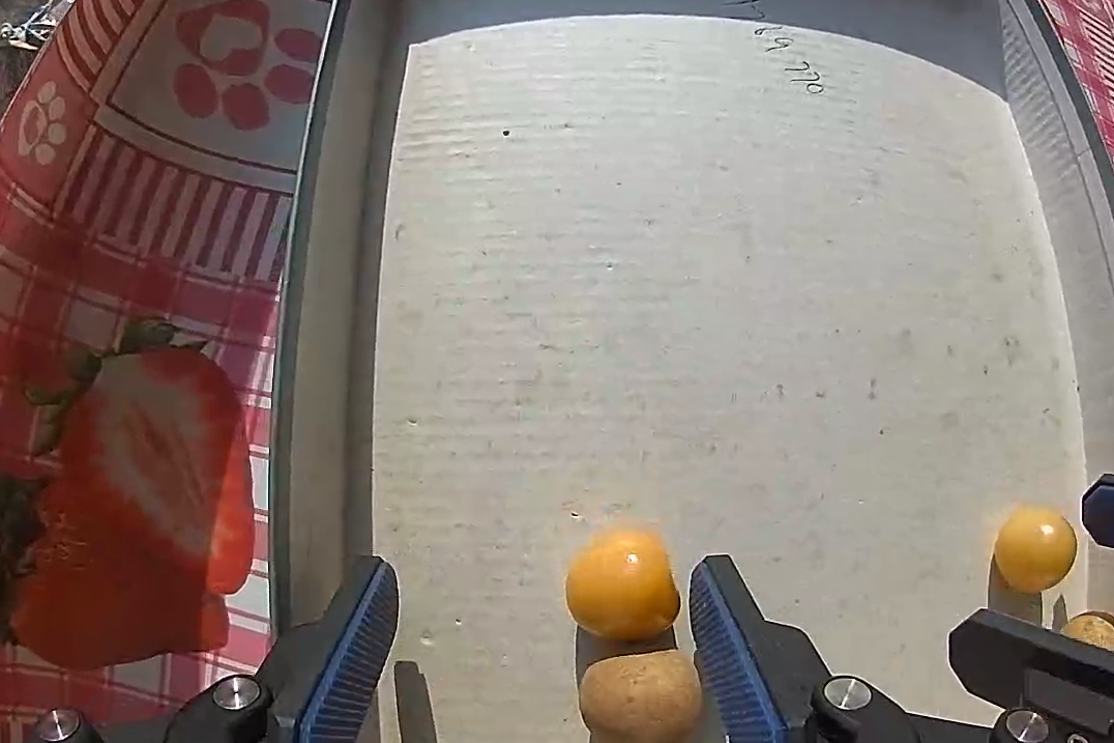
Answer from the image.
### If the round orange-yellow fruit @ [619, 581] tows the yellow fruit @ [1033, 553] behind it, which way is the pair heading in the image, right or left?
left

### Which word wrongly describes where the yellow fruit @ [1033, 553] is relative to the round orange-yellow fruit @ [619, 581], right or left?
left

